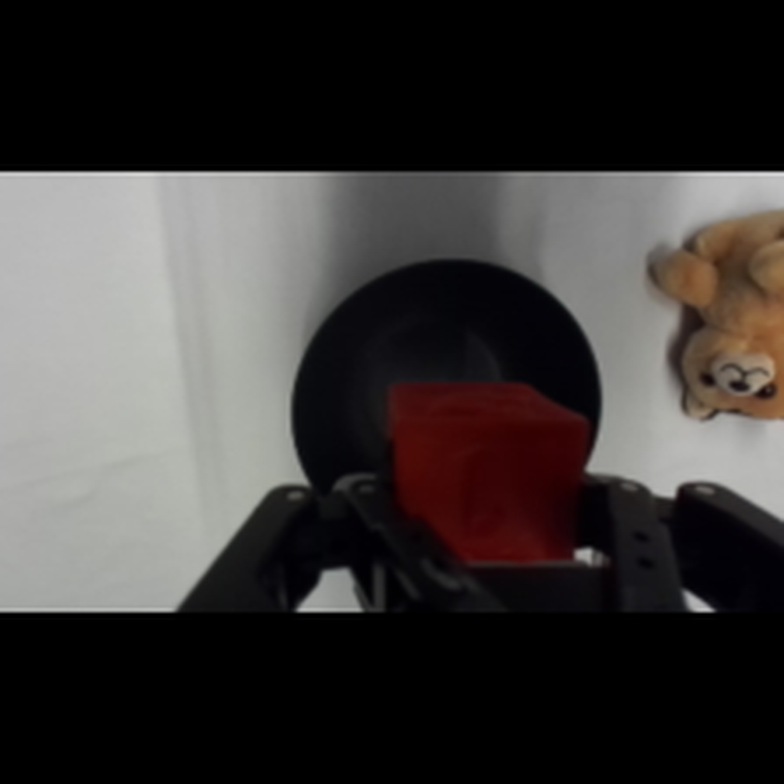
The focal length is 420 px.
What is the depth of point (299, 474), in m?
0.312
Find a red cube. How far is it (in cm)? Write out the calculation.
Position in the image: (484, 470)
Endpoints: (393, 472), (582, 472)
Size in the image = 582 - 393 = 189 px
Real size: about 5.4 cm
Depth = focal length * real size / size in the image = 420 * 5.4 / 189 = 12.0 cm
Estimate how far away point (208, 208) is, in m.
0.266
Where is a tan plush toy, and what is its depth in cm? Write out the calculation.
Position in the image: (733, 316)
Endpoints: (715, 225), (715, 414)
Size in the image = 414 - 225 = 189 px
Real size: about 11.8 cm
Depth = focal length * real size / size in the image = 420 * 11.8 / 189 = 26.2 cm
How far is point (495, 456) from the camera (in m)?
0.118
